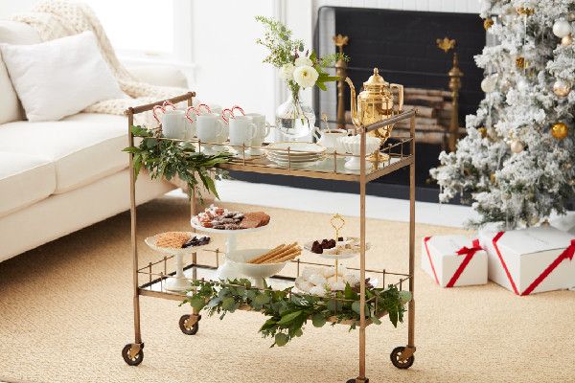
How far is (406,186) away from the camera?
7.37m

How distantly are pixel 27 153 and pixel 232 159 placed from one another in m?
1.71

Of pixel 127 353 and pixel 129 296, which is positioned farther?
pixel 129 296

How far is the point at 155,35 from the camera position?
8.29 meters

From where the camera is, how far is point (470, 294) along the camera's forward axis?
18.0 ft

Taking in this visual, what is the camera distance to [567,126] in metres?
5.74

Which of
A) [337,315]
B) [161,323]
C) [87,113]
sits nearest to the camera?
[337,315]

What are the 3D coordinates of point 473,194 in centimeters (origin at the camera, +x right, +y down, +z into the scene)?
(79, 1, 613)

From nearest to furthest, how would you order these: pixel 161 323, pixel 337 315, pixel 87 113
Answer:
pixel 337 315 → pixel 161 323 → pixel 87 113

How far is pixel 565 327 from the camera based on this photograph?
198 inches

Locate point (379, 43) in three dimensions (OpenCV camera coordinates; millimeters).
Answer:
(477, -764, 7454)

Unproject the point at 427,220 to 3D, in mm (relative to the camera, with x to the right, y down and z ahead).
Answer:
(660, 137, 6790)

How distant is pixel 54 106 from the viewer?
659cm

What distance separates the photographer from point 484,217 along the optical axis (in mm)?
6049

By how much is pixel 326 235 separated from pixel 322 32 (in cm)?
156

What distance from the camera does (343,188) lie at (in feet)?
24.7

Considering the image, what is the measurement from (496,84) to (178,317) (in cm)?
181

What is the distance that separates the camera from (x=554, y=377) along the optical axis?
446cm

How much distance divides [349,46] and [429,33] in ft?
1.58

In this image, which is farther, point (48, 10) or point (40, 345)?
point (48, 10)

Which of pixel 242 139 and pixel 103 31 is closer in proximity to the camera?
pixel 242 139

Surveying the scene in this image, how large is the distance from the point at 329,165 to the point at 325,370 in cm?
70

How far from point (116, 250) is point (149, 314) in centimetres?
107
